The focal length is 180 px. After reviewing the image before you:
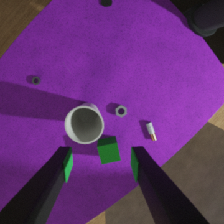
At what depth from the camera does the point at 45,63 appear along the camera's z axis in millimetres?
415

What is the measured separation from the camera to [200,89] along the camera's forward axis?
0.450 m

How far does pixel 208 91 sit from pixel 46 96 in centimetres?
42.3

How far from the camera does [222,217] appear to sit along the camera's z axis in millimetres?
519

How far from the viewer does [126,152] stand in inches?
18.68

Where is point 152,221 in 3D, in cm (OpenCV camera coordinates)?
(19.9, 53.1, 77.6)

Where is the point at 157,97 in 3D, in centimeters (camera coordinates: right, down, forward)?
(11.4, -3.5, 44.8)

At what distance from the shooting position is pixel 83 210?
1.676 ft

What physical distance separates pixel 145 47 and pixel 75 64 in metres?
0.172

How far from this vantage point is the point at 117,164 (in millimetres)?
480

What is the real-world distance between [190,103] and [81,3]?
0.373 m

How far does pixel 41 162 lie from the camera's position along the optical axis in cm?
46.8

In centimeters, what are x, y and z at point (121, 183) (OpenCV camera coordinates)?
(2.8, 20.3, 49.5)

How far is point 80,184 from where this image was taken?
48.9 centimetres

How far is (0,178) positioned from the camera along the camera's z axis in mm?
475
